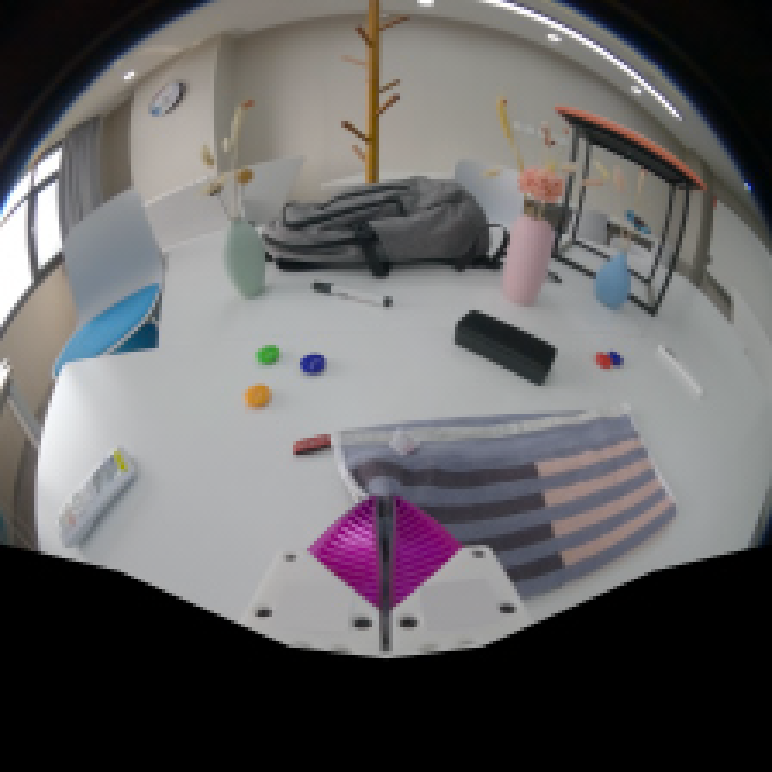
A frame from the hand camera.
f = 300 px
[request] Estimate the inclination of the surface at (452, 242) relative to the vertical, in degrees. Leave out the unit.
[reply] 3
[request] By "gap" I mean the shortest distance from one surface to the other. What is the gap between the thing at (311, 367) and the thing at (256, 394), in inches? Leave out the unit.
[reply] 1.9
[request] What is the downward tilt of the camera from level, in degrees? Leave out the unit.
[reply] 45
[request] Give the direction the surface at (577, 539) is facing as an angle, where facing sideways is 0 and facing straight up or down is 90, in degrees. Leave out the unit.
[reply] 86
